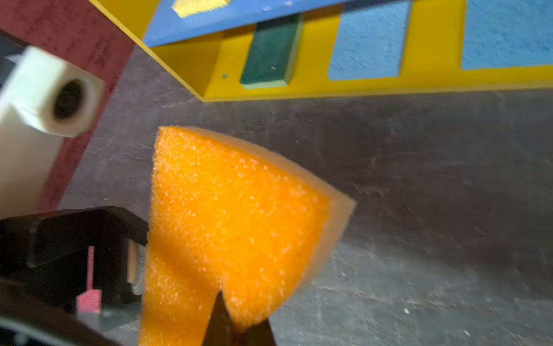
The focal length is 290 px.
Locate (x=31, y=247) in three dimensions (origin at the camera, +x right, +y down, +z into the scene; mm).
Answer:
(-109, 31, 118)

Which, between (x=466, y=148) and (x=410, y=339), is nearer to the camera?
(x=410, y=339)

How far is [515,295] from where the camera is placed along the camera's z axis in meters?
0.25

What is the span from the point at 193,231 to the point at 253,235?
0.03 meters

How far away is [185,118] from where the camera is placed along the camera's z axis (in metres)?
0.47

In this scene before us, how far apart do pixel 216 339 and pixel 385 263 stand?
0.24 m

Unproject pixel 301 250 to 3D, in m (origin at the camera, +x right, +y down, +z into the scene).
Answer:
(0.005, 0.016, 0.070)

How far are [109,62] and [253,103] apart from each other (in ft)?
1.61

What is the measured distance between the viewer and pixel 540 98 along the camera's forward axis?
27.7 cm

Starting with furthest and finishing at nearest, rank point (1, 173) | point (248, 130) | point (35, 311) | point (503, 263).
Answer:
point (248, 130)
point (503, 263)
point (1, 173)
point (35, 311)

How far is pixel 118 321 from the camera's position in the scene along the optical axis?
0.552 feet

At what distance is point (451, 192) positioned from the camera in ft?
0.92

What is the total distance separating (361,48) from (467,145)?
5.50 inches

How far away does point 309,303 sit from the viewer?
11.77 inches

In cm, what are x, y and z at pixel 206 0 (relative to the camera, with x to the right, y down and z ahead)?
(-7.5, -17.2, 28.6)

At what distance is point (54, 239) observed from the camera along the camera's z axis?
5.11 inches

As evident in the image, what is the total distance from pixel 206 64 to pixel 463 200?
1.201ft

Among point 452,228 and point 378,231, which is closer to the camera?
point 452,228

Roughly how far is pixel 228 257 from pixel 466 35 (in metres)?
0.32

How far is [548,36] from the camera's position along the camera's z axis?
265mm

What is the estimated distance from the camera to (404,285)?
0.27 meters

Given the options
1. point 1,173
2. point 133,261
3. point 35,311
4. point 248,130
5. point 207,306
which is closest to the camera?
point 35,311

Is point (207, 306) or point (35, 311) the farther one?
point (207, 306)
